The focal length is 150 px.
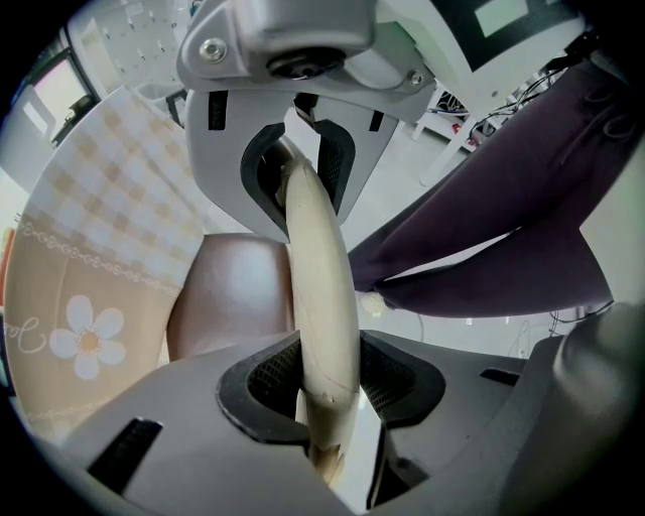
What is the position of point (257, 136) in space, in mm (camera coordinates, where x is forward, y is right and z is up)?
(50, -29, 50)

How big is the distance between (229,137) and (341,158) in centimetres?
5.8

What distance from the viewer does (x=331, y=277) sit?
0.079 metres

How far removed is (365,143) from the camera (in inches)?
2.78

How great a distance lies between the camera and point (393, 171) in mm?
1003

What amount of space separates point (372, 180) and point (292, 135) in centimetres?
73.6

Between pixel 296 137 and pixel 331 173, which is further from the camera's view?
pixel 296 137

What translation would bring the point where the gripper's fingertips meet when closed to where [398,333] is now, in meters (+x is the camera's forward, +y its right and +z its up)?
(0.601, 0.372, -0.350)

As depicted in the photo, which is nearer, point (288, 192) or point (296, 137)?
point (288, 192)

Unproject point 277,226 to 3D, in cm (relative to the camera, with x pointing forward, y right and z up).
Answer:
(10.1, -3.4, 2.1)

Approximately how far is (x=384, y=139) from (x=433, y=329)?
39.64 inches

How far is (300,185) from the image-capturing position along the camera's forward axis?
8.6 cm

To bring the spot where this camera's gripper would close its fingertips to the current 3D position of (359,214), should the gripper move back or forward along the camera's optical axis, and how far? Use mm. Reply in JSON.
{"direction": "forward", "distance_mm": 771}

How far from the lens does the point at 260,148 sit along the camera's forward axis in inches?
2.23

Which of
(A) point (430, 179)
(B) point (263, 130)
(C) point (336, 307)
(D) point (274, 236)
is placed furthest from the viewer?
(A) point (430, 179)

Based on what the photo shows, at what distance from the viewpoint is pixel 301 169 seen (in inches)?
3.43

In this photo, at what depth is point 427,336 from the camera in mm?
709

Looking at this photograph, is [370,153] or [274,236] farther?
[274,236]

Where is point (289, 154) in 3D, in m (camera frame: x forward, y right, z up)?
(0.092, -0.025, 0.070)

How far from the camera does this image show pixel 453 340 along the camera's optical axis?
70.1 centimetres

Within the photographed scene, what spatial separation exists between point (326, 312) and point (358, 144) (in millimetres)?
91

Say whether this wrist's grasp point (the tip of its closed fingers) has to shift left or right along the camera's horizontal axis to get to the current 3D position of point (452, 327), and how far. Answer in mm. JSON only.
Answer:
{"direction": "right", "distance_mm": 767}

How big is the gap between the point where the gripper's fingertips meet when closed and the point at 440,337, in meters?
0.986

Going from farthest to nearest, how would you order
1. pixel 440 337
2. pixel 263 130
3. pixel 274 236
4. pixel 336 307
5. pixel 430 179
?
pixel 430 179 → pixel 440 337 → pixel 274 236 → pixel 336 307 → pixel 263 130

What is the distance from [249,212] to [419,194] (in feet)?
4.048

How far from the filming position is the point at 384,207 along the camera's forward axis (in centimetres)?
91.1

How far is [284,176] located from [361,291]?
748 mm
